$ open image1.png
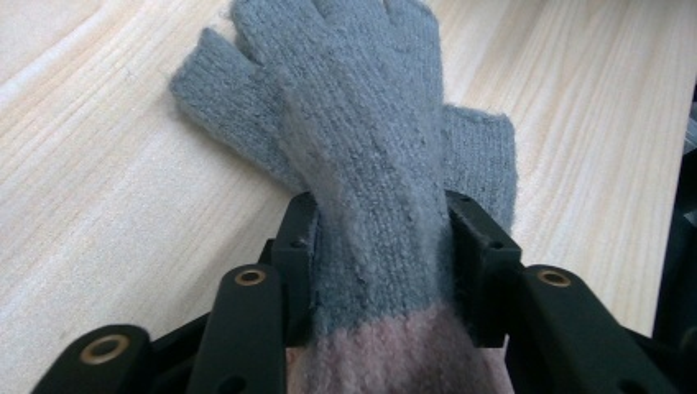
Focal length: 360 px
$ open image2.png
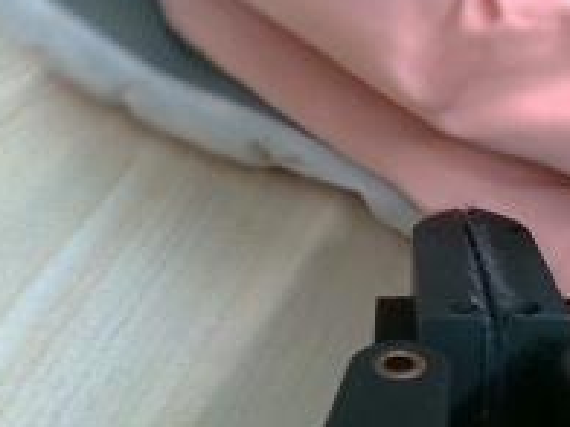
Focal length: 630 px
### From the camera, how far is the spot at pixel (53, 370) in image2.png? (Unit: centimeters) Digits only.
12.9

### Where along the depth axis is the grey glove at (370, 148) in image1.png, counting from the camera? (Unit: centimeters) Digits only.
8.4

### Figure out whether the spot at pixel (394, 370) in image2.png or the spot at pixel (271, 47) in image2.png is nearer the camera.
spot at pixel (394, 370) in image2.png

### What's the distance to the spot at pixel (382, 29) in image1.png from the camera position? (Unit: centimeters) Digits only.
10.1

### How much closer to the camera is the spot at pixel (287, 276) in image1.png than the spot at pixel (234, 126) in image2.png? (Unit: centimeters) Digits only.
6.8

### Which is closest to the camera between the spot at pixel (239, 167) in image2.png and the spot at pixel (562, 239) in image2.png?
spot at pixel (562, 239) in image2.png

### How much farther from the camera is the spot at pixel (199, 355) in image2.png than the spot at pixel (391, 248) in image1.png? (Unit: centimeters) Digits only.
5.0

